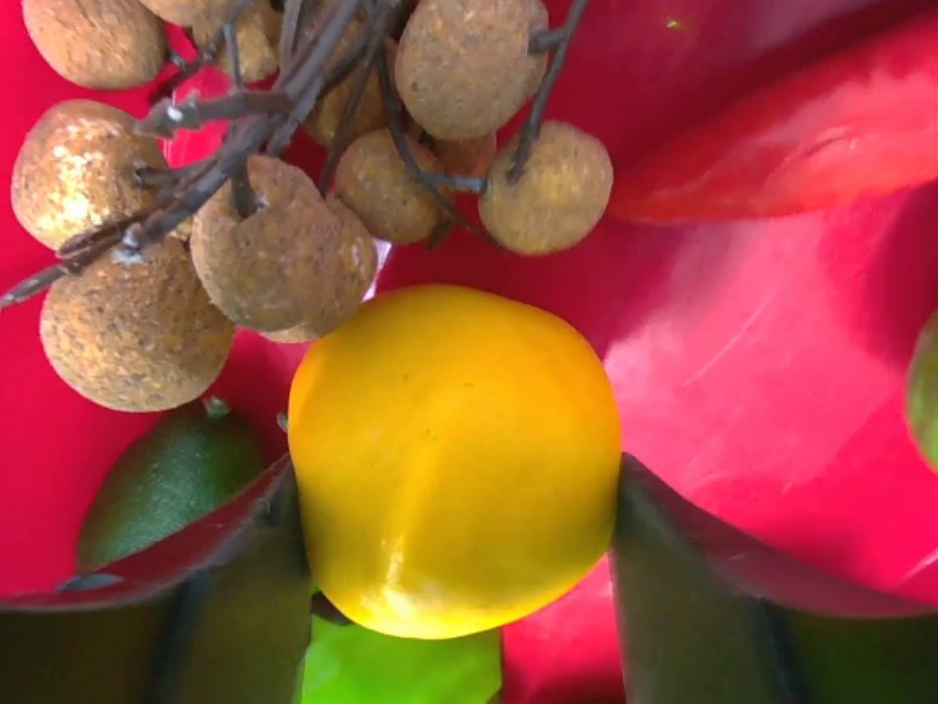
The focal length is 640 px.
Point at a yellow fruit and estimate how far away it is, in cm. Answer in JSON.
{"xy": [452, 457], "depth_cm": 10.4}
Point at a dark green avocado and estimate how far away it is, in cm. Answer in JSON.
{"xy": [165, 481], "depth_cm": 17.7}
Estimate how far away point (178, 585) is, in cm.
6.9
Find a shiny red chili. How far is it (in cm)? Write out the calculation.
Location: (820, 133)
Edges: (783, 78), (842, 204)
Apparent size = √((842 - 783)² + (204 - 78)²) = 139 px
Actual size ≈ 2.5 cm
Distance from the camera = focal length · actual size / apparent size = 640 · 2.5 / 139 = 11.5 cm
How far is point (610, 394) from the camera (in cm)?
12.7
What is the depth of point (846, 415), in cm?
16.8
